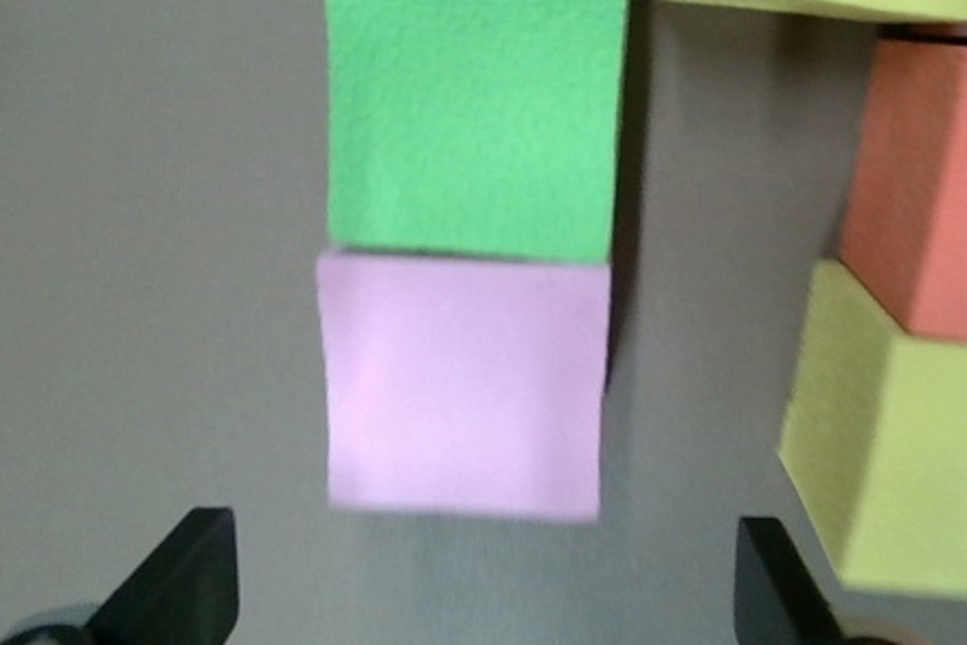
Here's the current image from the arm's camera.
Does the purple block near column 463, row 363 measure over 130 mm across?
No.
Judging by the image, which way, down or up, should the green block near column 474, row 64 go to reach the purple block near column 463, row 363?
Down.
